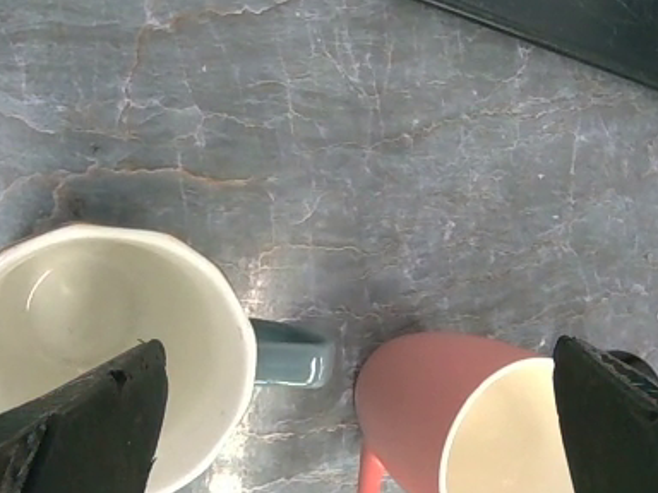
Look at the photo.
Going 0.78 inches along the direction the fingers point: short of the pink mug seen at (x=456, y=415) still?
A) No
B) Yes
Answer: B)
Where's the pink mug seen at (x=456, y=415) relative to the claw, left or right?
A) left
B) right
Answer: B)
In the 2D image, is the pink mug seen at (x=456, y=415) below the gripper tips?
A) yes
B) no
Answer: A)
